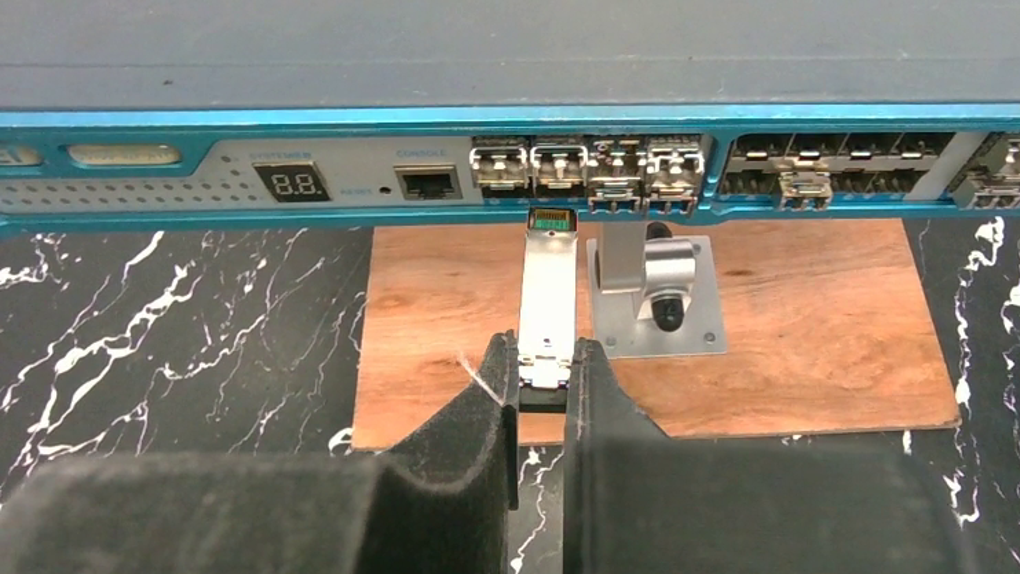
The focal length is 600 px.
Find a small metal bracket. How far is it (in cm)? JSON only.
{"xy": [642, 269], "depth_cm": 39.4}
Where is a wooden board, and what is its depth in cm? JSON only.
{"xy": [833, 364], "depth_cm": 44.8}
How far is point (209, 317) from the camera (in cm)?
45.2
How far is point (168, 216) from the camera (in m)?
0.17
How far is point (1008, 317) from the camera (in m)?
0.48
